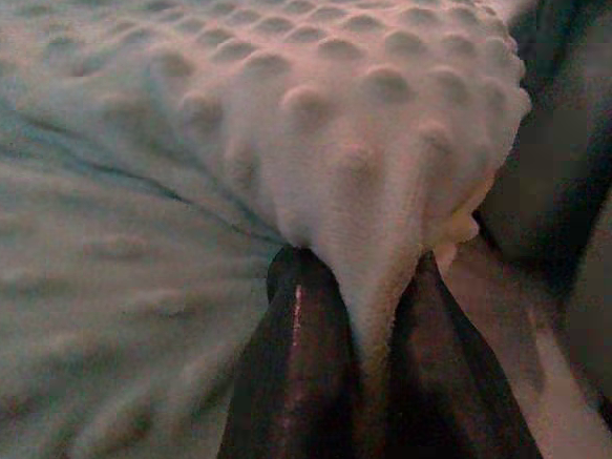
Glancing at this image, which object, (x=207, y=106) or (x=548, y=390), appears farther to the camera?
(x=548, y=390)

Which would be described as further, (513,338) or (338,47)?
(513,338)

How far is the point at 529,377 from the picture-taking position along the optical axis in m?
0.643

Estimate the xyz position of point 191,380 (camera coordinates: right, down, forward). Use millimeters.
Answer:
(-22, 29, 83)

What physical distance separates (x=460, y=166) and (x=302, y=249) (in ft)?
0.128

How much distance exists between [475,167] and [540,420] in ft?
2.102

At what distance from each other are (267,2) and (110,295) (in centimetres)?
9.5

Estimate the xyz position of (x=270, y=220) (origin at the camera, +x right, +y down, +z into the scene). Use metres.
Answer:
(-0.007, -0.002, 0.084)

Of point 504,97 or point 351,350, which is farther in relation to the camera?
point 504,97

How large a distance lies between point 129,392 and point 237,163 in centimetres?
4.8

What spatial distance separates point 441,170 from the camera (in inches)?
3.21

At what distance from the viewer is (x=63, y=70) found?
0.104 metres

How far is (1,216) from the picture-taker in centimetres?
9.7

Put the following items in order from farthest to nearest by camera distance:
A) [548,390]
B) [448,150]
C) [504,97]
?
[548,390] → [504,97] → [448,150]

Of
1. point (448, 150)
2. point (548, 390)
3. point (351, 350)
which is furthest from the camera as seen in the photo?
point (548, 390)

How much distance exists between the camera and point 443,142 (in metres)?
0.083

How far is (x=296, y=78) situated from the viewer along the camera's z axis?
89mm

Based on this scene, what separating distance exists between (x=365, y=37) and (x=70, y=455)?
0.109 m

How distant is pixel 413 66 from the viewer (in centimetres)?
9.9

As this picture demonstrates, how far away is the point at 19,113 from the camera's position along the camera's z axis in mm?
104

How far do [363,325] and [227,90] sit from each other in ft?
0.193

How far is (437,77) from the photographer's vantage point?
97 millimetres

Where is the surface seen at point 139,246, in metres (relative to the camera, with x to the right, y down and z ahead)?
(-0.038, 0.004, 0.097)
